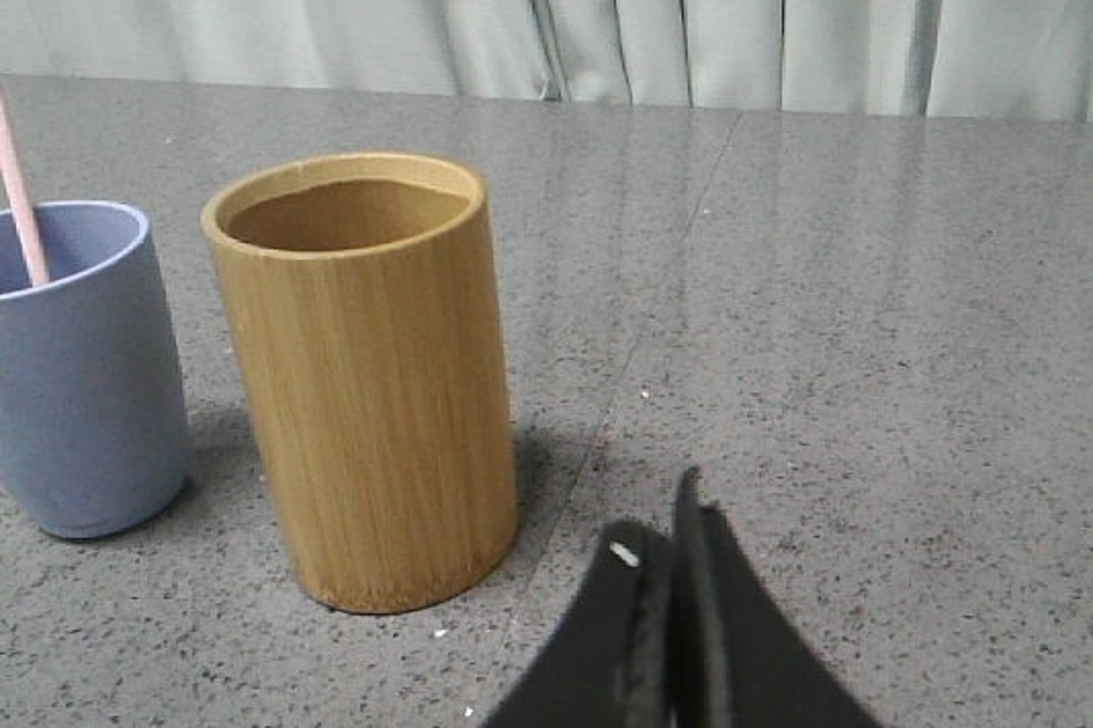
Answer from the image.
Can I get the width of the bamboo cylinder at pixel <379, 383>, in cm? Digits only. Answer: 7.8
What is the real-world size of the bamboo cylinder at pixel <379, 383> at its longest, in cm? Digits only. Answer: 15.1
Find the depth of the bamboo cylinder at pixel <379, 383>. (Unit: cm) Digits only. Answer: 28.9
